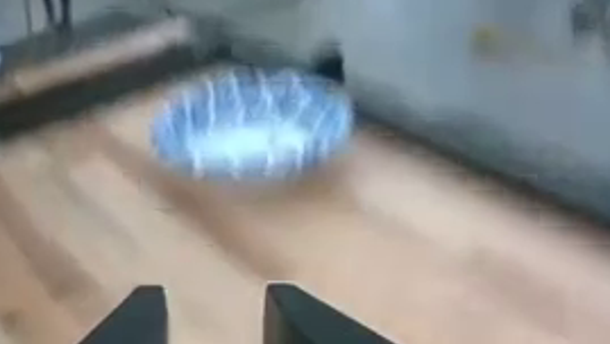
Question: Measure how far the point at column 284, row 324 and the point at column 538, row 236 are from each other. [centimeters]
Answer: about 52.2 cm

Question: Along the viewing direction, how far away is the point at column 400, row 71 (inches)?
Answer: about 120.6 in

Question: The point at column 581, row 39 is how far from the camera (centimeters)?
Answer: about 325.6 cm

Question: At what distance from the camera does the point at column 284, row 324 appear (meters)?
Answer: about 0.099 m

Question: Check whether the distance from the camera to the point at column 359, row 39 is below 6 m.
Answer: yep

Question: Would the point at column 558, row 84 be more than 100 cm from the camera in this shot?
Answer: yep

